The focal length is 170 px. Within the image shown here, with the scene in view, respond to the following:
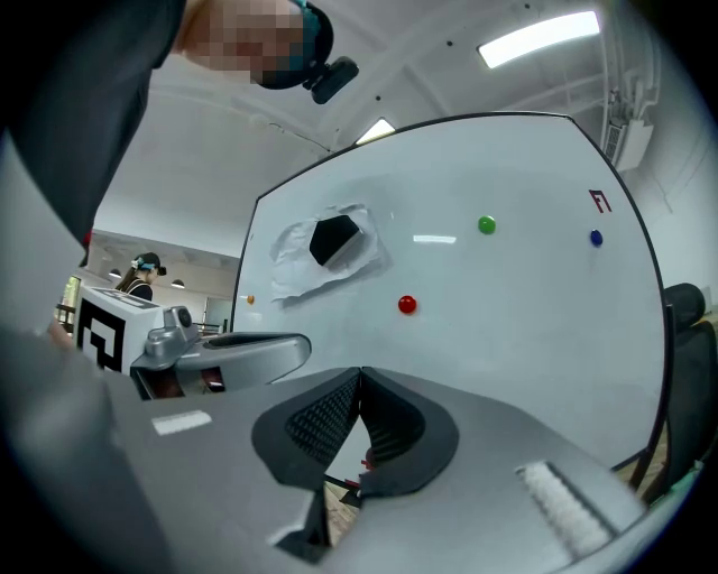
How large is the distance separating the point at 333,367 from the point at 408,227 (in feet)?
1.004

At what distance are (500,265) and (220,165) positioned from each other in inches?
137.61

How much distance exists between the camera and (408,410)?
0.057 metres

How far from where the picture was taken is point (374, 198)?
35.8 cm

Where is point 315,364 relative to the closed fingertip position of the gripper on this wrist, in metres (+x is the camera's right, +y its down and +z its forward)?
(-0.086, 0.115, 0.217)

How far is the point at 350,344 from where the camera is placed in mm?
303

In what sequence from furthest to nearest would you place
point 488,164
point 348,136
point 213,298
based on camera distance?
point 213,298 > point 348,136 > point 488,164

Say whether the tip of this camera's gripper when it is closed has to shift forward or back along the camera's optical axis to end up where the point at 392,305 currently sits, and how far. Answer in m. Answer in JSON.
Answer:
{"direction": "forward", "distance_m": 0.181}

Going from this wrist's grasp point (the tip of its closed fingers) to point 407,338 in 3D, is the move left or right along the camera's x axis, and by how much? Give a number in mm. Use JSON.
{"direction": "right", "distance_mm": 83}

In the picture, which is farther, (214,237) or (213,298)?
(213,298)

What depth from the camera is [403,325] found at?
0.272m

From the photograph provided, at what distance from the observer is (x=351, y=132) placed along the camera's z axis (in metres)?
1.875

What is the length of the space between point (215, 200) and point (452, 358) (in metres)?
3.583

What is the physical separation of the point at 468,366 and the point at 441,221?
0.248m

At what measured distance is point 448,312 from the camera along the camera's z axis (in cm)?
24.6

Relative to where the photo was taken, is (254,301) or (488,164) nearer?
(488,164)

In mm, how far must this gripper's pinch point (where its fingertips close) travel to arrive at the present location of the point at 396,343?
182

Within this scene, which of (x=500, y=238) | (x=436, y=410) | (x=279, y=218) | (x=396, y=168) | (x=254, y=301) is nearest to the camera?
(x=436, y=410)

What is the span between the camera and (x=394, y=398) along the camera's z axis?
0.066 m

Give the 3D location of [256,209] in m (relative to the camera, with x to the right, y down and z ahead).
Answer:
(-0.443, -0.317, 0.618)

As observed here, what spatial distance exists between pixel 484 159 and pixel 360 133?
97.07 inches

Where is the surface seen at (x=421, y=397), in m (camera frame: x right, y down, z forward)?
(0.025, 0.048, 0.061)

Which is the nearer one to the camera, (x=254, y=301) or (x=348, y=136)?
(x=254, y=301)

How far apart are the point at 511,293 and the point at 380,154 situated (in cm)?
44.1

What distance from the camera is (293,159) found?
86.53 inches

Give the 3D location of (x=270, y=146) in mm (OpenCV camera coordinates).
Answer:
(-1319, -2019, 1900)

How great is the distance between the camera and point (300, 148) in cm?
201.8
